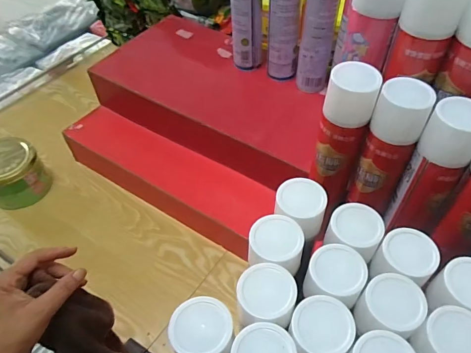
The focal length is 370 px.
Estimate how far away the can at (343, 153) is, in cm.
54.7
